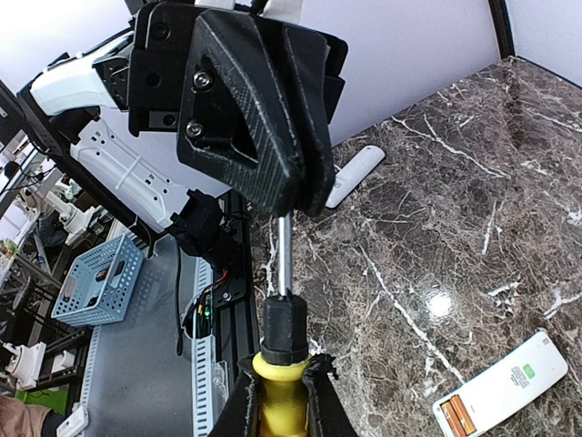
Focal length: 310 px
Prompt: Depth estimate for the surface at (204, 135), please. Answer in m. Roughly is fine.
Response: Roughly 0.12 m.

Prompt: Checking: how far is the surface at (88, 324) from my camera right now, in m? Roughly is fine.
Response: Roughly 0.66 m.

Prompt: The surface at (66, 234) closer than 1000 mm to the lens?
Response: No.

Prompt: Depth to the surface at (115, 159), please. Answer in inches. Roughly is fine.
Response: Roughly 16 in.

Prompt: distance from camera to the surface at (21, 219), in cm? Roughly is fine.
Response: Roughly 253 cm.

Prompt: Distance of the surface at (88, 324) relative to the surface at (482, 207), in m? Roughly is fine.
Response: Roughly 0.87 m.

